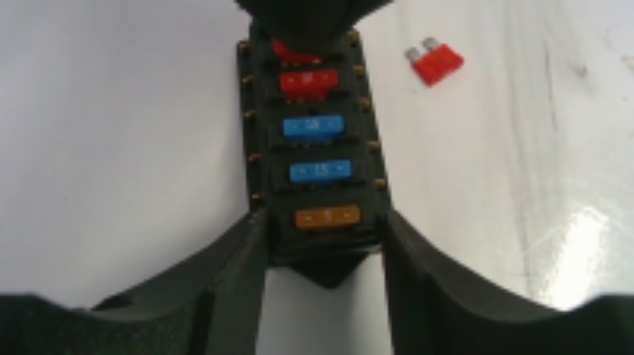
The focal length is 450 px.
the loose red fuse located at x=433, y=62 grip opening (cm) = 2
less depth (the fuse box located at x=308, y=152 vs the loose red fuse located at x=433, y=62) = fuse box
